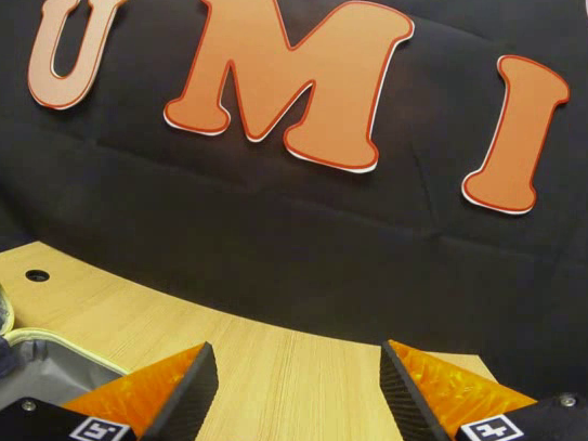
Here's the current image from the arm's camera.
the table near (291, 401) range from camera: 464 mm
depth to the surface at (540, 258): 526 mm
point-to-point distance the table near (291, 401)–the surface at (404, 405): 430 mm
the surface at (300, 339) distance from lens: 639 mm
proximity winner the surface at (203, 255) vs the surface at (404, 405): the surface at (404, 405)
the surface at (406, 316) range from camera: 606 mm
distance the surface at (300, 339) to the surface at (203, 255): 258 mm
the surface at (234, 216) z distance from camera: 573 mm
